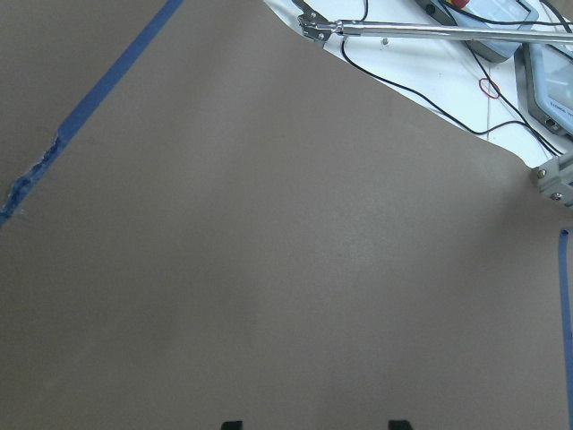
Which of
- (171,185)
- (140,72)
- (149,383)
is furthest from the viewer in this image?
(140,72)

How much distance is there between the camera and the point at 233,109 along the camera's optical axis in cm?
30.4

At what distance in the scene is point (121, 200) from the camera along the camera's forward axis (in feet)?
0.796

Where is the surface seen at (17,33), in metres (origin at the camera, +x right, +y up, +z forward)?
(-0.172, 0.117, 0.264)

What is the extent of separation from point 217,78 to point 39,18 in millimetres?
121

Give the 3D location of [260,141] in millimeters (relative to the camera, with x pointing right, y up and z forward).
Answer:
(-19, 55, 301)

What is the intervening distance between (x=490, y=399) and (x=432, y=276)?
0.089 metres

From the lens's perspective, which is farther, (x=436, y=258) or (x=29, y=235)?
(x=436, y=258)

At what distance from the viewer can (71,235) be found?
224 mm

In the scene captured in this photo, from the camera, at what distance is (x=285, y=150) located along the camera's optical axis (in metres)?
0.306

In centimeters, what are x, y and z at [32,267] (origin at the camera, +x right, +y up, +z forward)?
(-12.9, -2.5, 21.0)

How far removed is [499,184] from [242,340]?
0.287 meters

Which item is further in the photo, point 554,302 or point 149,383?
point 554,302

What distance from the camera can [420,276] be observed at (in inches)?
11.96

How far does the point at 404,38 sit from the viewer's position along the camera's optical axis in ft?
2.068

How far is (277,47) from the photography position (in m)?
0.351

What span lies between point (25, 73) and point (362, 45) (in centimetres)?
44.9

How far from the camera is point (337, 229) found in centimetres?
29.3

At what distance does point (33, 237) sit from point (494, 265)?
32.6 cm

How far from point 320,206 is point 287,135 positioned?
61 mm

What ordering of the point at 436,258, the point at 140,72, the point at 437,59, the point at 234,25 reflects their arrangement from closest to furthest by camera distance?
the point at 140,72, the point at 436,258, the point at 234,25, the point at 437,59

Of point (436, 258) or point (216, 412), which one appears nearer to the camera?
point (216, 412)

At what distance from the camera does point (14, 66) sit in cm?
25.3
